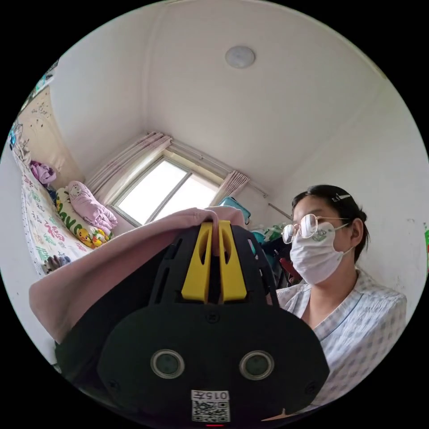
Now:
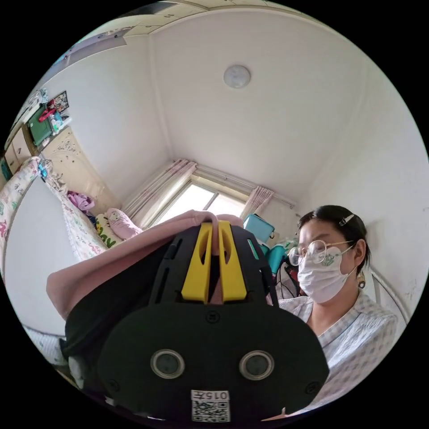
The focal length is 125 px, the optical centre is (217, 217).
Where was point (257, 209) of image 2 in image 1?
[232, 194]
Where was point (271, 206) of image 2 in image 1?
[245, 192]
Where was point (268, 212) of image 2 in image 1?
[242, 198]
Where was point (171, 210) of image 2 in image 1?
[139, 187]
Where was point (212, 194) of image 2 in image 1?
[185, 173]
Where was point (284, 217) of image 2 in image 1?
[257, 204]
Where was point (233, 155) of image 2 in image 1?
[214, 134]
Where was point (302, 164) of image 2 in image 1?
[283, 156]
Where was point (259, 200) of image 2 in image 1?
[234, 185]
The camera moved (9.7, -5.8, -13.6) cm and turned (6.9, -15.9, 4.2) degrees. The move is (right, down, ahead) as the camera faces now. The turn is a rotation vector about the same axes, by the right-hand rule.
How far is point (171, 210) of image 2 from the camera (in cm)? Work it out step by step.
Match in image 1: (139, 187)
Lens distortion: too large to triangulate
Depth ≈ 242.1 cm
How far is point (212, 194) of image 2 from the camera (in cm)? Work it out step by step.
Match in image 1: (185, 173)
Lens distortion: small
Without the rotation = (185, 173) rotated by (-6.9, 15.9, -4.2) degrees = (218, 192)
Parallax in x = 218 − 212 = 6 px, too small to triangulate
Depth ≈ 265.8 cm
